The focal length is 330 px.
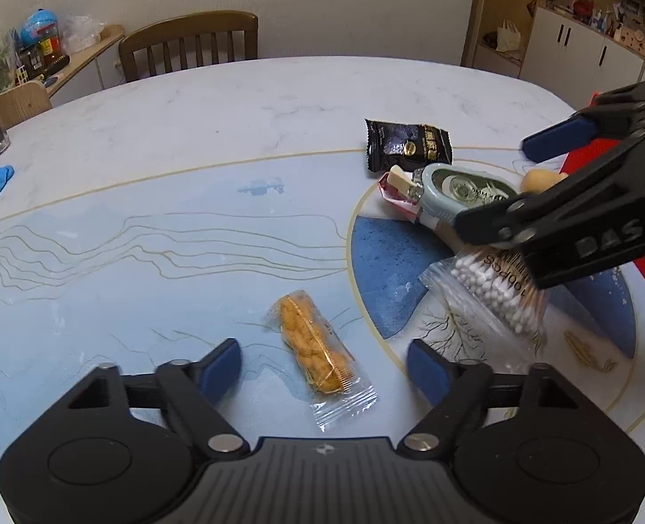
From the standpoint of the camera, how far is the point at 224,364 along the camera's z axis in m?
0.122

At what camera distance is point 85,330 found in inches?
6.56

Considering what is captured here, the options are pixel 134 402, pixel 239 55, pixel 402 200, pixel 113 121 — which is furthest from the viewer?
pixel 239 55

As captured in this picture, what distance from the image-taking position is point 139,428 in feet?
0.191

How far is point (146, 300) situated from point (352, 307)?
0.125m

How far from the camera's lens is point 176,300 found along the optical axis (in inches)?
7.30

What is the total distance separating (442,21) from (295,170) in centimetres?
126.1

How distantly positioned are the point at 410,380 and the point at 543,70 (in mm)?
2738

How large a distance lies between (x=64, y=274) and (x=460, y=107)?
1.535ft

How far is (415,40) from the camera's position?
1.073 meters

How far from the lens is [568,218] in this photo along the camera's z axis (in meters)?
0.085

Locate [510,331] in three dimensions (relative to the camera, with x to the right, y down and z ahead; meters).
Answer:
(0.110, 0.041, 0.172)

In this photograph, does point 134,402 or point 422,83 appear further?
point 422,83

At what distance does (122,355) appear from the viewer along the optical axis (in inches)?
6.28

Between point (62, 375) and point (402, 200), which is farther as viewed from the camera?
point (402, 200)

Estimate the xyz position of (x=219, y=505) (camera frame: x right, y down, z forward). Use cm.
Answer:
(-1.7, 4.0, 4.2)

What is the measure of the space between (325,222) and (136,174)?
0.606 feet

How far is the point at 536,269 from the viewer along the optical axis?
9.8 cm

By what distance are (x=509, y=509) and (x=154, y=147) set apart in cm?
36.5

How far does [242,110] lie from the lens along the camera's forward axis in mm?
343

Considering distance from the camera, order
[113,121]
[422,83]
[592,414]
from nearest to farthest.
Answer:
[592,414] < [113,121] < [422,83]

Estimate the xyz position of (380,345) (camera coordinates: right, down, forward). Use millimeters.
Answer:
(31, 44, 172)
